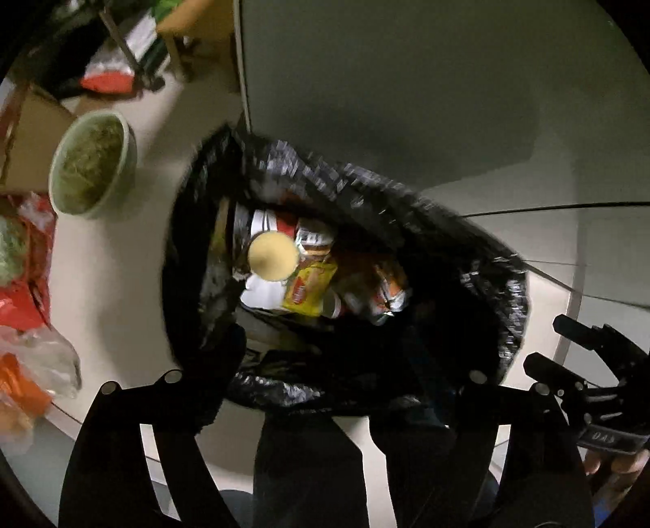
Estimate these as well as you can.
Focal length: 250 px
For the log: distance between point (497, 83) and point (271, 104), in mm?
222
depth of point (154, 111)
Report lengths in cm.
44.4
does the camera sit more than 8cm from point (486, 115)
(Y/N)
Y.
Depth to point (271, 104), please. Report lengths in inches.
9.0
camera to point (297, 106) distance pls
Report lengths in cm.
22.6
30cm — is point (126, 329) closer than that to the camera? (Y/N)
N.
